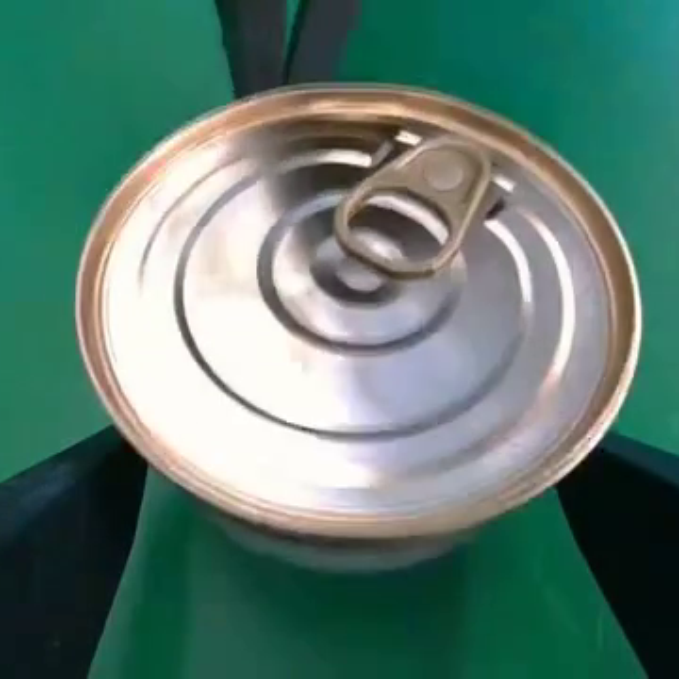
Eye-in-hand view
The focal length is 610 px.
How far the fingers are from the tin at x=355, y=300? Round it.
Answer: Distance is 0.03 meters.
